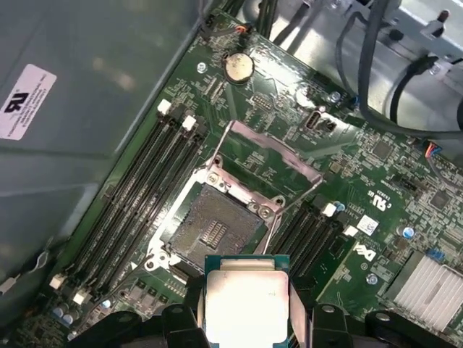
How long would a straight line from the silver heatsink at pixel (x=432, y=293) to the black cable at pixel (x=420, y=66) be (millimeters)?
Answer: 171 millimetres
